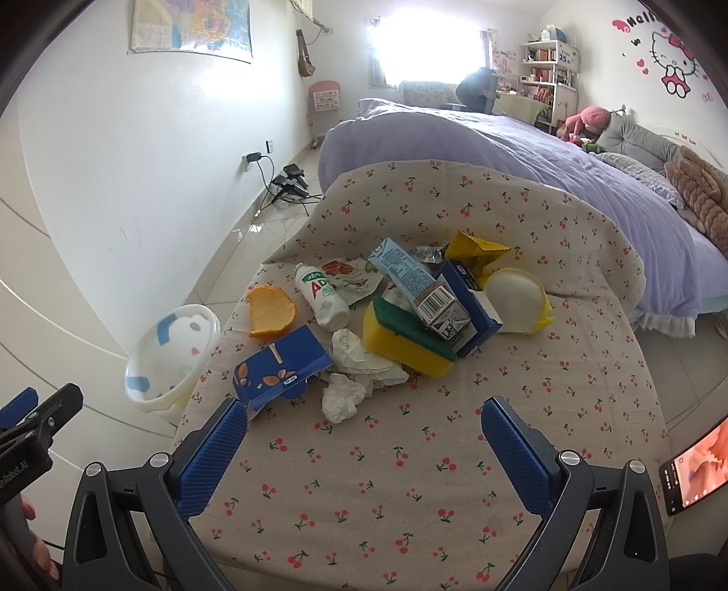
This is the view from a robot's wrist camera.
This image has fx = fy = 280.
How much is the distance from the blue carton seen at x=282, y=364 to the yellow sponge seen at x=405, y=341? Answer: About 12.5 cm
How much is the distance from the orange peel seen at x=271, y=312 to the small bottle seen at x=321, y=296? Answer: About 7.1 cm
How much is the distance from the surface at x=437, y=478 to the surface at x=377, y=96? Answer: About 328.4 cm
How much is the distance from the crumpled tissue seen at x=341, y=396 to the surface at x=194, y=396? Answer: About 17.5 cm
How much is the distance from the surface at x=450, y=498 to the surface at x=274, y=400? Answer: About 19.2 cm
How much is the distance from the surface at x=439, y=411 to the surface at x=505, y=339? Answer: About 12.6 cm
